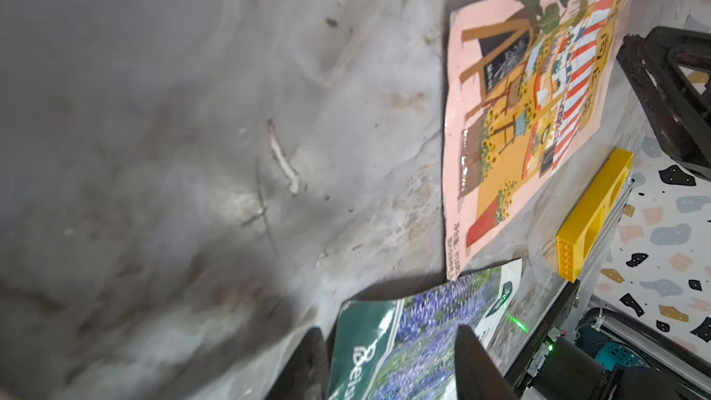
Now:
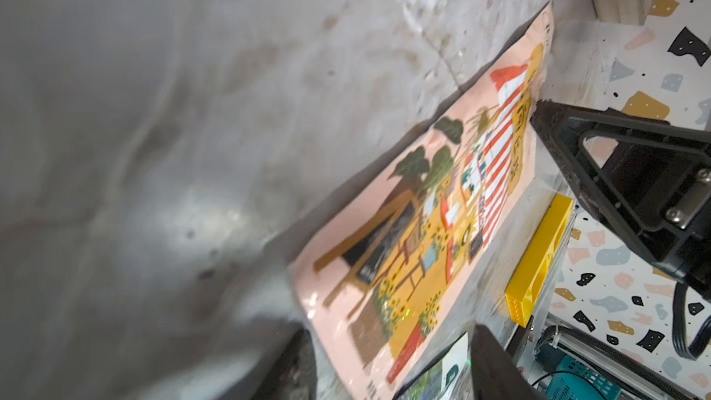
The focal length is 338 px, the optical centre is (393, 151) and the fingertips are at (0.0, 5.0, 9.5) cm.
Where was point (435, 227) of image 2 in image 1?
[528, 97]
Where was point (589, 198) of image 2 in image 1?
[673, 114]
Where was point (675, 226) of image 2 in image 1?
out of view
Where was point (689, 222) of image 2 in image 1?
out of view
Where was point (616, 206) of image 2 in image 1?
[703, 116]
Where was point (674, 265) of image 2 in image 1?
out of view
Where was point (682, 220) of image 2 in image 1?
out of view
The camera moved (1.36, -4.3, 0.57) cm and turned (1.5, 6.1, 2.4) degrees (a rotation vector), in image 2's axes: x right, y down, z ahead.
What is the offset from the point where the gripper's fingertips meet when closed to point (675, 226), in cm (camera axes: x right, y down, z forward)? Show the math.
Same point in image 1: out of view, so can't triangulate
Estimated depth: about 15.5 cm
Right of the camera: about 12.9 cm
Down from the camera: about 3.2 cm
From the fingertips = (right, down, depth) - fingertips = (12.9, 3.2, 15.5) - (0.0, 5.0, 9.5) = (12.9, -1.8, 6.0) cm
Between the fingers? no
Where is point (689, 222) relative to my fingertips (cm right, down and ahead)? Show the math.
Same point in image 1: out of view, so can't triangulate
Estimated depth: about 15.2 cm
Right of the camera: about 13.3 cm
Down from the camera: about 3.0 cm
From the fingertips = (right, down, depth) - fingertips = (13.3, 3.0, 15.2) - (0.0, 5.0, 9.5) = (13.3, -2.0, 5.7) cm
Between the fingers? no
